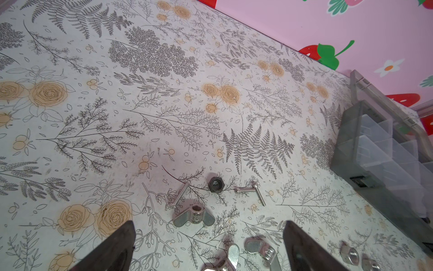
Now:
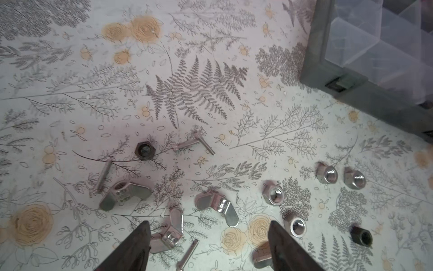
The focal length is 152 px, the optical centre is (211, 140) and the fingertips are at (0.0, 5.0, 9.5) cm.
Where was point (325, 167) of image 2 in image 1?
[349, 248]
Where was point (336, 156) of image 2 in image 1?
[356, 241]
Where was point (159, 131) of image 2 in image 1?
[226, 172]
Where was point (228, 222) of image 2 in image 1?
out of view
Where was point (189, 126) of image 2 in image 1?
[248, 175]
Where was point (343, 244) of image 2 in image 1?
out of view
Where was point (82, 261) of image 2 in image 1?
[144, 268]
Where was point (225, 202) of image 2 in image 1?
[272, 252]
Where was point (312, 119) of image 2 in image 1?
[338, 202]
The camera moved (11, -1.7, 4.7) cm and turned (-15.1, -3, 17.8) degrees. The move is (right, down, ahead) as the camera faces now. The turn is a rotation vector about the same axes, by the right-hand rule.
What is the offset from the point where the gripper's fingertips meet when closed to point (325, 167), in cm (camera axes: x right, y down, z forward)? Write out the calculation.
In image 1: (349, 248)
Lens distortion: small
Corrected for the turn = (349, 248) rotated by (15.1, 3, -17.8) degrees = (368, 157)
Shift in x = 368 - 325 = 43 px
Pixels from centre = 368 - 211 = 157 px
Depth = (focal length * move right - pixels from centre * move ahead) / shift = (152 * 11 - 157 * 4.7) / 43 = (1672 - 737.9) / 43 = 934.1 / 43 = 21.7 cm
Right of the camera ~ 16.3 cm
Down from the camera ~ 3.6 cm
Offset = (right, down, depth) - fingertips = (16.3, 3.6, 21.7) - (0.0, 5.0, 9.5) = (16.3, -1.4, 12.2) cm
Between the fingers? no
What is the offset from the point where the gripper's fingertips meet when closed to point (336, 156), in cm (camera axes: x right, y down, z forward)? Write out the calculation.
In image 1: (356, 241)
Lens distortion: small
Corrected for the turn = (356, 241) rotated by (15.1, 3, -17.8) degrees = (375, 149)
Shift in x = 375 - 336 = 39 px
Pixels from centre = 375 - 211 = 164 px
Depth = (focal length * move right - pixels from centre * move ahead) / shift = (152 * 11 - 164 * 4.7) / 39 = (1672 - 770.8) / 39 = 901.2 / 39 = 23.1 cm
Right of the camera ~ 19.1 cm
Down from the camera ~ 2.3 cm
Offset = (right, down, depth) - fingertips = (19.1, 2.3, 23.1) - (0.0, 5.0, 9.5) = (19.1, -2.7, 13.6) cm
Between the fingers? no
